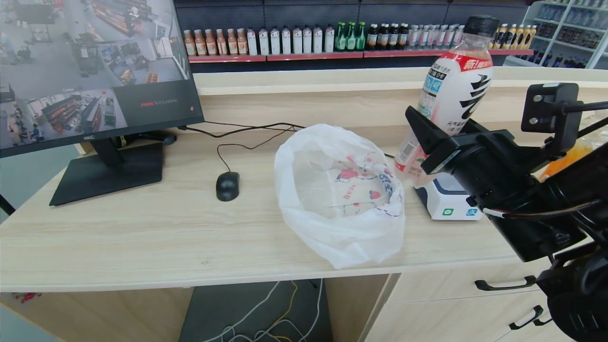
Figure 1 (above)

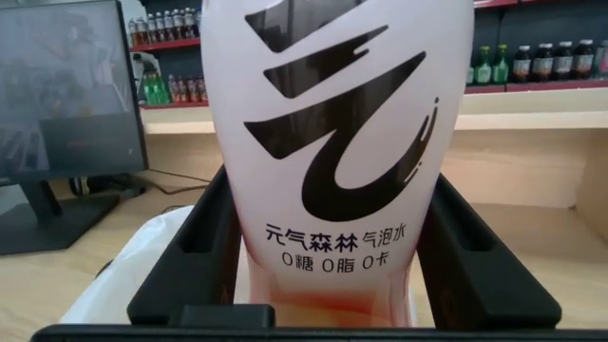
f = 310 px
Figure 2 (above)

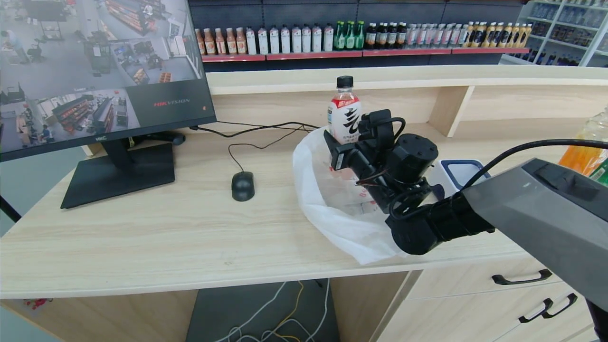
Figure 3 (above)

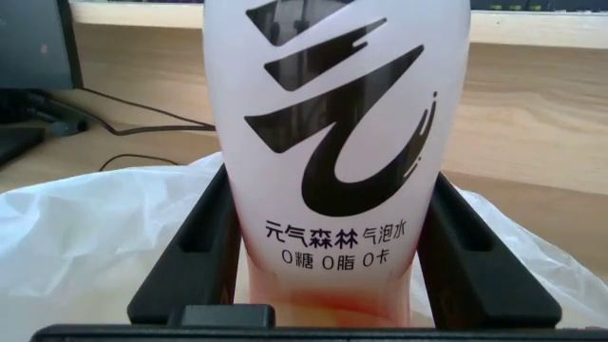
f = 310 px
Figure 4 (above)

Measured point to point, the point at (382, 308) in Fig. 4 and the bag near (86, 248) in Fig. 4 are ten centimetres apart.
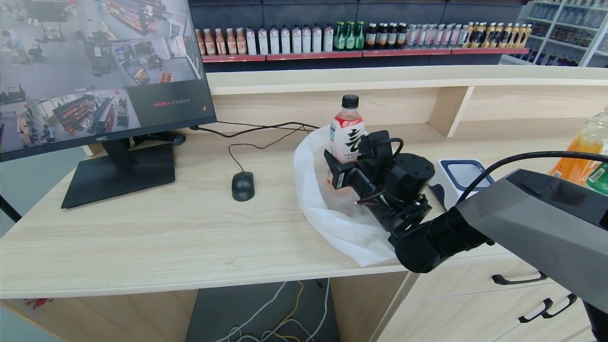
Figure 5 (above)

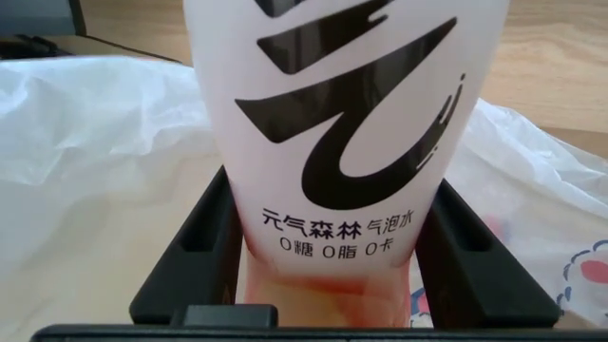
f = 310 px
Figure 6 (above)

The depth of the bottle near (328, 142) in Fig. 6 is six centimetres.
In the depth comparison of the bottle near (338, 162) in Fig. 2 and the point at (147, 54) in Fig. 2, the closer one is the bottle near (338, 162) in Fig. 2.
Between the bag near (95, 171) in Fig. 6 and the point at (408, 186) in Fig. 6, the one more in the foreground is the point at (408, 186) in Fig. 6.
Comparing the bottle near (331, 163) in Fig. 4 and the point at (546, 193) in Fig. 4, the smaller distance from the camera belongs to the bottle near (331, 163) in Fig. 4.
